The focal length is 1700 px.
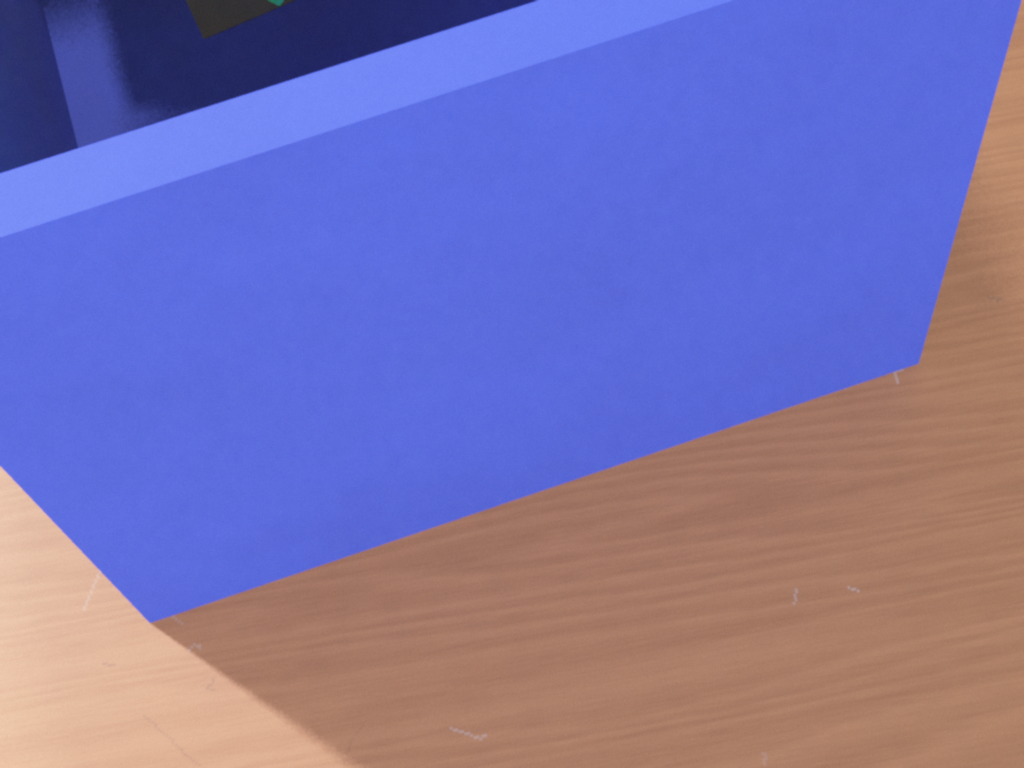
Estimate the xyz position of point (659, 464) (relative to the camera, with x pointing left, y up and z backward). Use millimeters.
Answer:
(-36, -20, -418)

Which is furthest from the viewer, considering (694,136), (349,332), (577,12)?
(349,332)

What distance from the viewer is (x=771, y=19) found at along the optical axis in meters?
0.275

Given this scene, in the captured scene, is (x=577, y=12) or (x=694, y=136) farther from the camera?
(x=694, y=136)

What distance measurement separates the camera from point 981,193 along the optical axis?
0.442 metres

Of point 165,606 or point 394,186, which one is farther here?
point 165,606

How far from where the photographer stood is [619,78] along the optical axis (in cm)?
27.6

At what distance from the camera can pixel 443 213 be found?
0.295 meters

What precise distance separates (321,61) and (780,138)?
20.2 cm

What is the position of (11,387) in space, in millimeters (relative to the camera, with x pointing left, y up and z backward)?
(88, -1, -300)

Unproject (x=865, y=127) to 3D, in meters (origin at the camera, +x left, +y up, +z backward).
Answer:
(-0.065, 0.048, -0.314)

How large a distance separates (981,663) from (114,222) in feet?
0.749

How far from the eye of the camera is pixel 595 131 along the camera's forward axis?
0.287 metres

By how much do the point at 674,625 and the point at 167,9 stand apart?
0.232 metres

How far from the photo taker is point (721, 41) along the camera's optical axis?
276 mm

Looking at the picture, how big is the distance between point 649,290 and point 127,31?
21.5cm

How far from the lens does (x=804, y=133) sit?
309 mm

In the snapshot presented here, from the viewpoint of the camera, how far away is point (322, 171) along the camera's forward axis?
0.894ft

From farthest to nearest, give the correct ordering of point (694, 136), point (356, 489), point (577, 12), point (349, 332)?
1. point (356, 489)
2. point (349, 332)
3. point (694, 136)
4. point (577, 12)

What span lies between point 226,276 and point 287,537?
0.117m

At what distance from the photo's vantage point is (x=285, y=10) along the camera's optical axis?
485 mm

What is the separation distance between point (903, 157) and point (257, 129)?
0.132 metres
